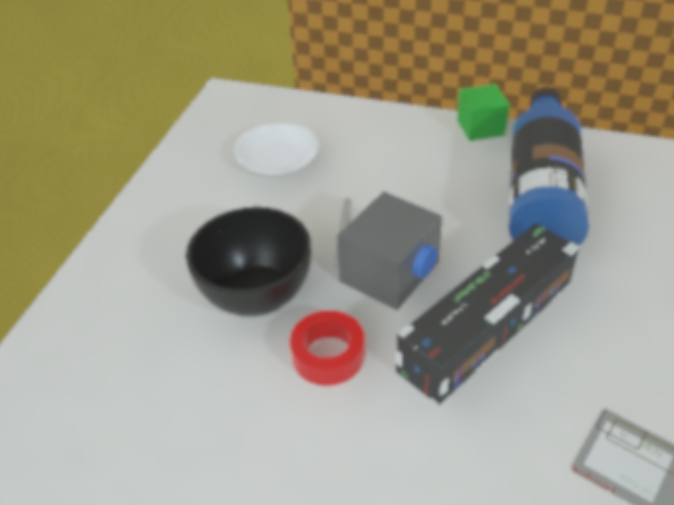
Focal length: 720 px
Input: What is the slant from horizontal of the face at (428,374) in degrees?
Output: 90
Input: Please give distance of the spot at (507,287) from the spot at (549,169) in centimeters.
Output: 11.7
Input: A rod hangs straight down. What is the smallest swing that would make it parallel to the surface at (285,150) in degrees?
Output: 88
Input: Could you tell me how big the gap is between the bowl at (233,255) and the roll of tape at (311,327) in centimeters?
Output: 1.7
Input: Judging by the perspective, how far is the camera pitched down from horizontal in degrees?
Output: 44
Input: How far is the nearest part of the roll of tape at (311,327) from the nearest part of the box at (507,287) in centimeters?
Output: 2.3
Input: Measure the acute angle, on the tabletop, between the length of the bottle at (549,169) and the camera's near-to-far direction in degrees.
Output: 14
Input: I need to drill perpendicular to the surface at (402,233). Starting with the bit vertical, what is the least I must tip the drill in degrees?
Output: 0
